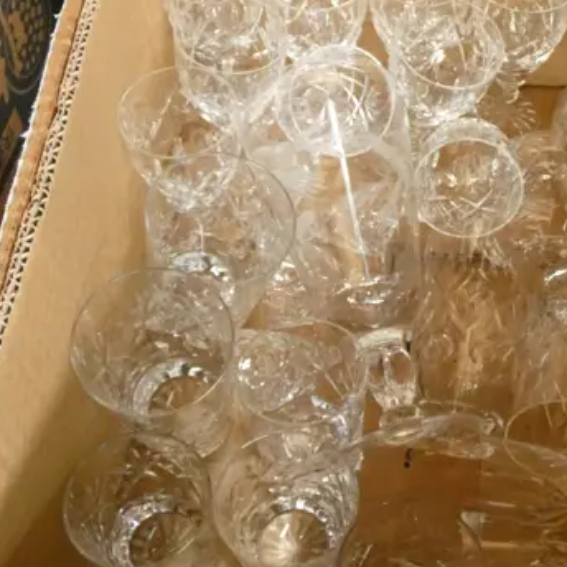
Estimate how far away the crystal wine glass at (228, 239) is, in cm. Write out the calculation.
Endpoints: (236, 155), (237, 324)
Physical size ≈ 10.2 cm
Size in the image = √((237 - 236)² + (324 - 155)²) = 169 px
Focal length ≈ 1080 px
Distance from the camera = focal length × physical size / size in the image = 1080 × 10.2 / 169 = 65.2 cm
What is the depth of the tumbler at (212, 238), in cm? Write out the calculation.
Endpoints: (234, 155), (234, 322)
Physical size ≈ 10.1 cm
Size in the image = 322 - 155 = 167 px
Distance from the camera = focal length × physical size / size in the image = 1080 × 10.1 / 167 = 65.3 cm
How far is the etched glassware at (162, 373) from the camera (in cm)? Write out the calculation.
Endpoints: (201, 274), (201, 456)
Physical size ≈ 11.2 cm
Size in the image = 456 - 274 = 182 px
Distance from the camera = focal length × physical size / size in the image = 1080 × 11.2 / 182 = 66.5 cm
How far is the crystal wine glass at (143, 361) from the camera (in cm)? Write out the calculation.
Endpoints: (201, 274), (201, 456)
Physical size ≈ 11.2 cm
Size in the image = 456 - 274 = 182 px
Distance from the camera = focal length × physical size / size in the image = 1080 × 11.2 / 182 = 66.5 cm
